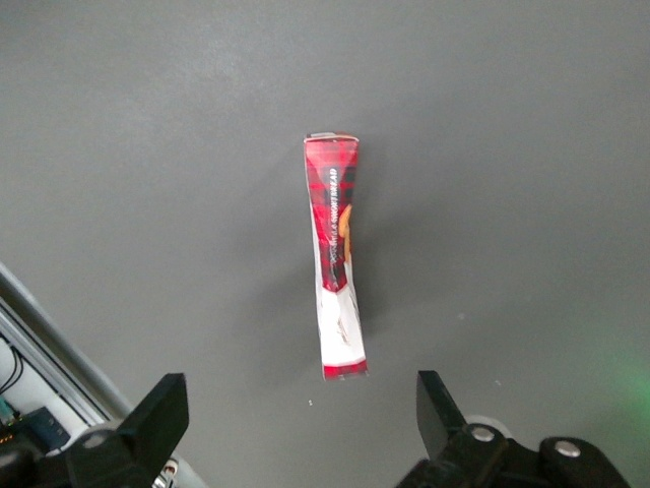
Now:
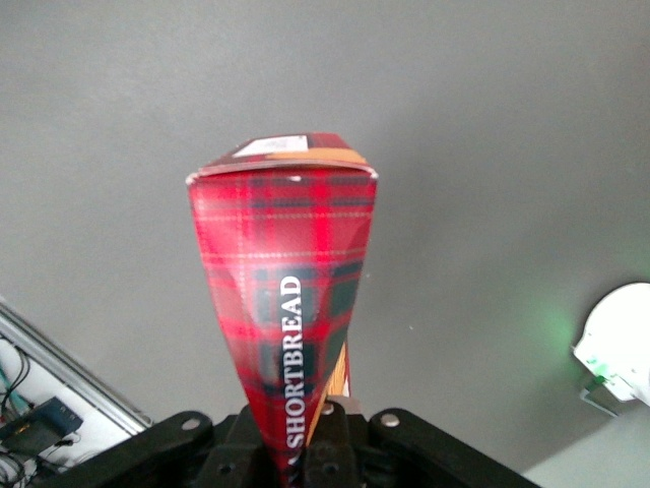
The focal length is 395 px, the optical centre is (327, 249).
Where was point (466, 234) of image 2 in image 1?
[579, 281]
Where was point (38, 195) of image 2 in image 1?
[99, 180]
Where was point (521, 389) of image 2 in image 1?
hidden
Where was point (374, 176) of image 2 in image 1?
moved
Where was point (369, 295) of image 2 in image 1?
[458, 340]
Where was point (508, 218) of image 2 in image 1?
[628, 268]
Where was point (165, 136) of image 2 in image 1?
[261, 128]
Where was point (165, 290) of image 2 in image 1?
[226, 309]
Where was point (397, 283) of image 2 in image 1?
[492, 329]
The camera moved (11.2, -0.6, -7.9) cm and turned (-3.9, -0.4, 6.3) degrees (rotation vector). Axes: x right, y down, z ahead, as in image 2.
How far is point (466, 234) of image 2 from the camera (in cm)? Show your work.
Same point in image 1: (579, 281)
Lens distortion: small
Without the rotation = (579, 281) rotated by (3.9, 0.4, -6.3) degrees = (583, 226)
Parallax in x = 583 - 466 = 117 px
Pixels from centre = 583 - 327 = 256 px
Depth = (focal length * move right - pixels from centre * move ahead) / parallax = (395 * 11.2 - 256 * (-7.9)) / 117 = (4424 - (-2022.4)) / 117 = 6446.4 / 117 = 55.1 cm
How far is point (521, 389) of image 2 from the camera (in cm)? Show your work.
Same point in image 1: hidden, so can't triangulate
Estimated depth ≈ 66.3 cm
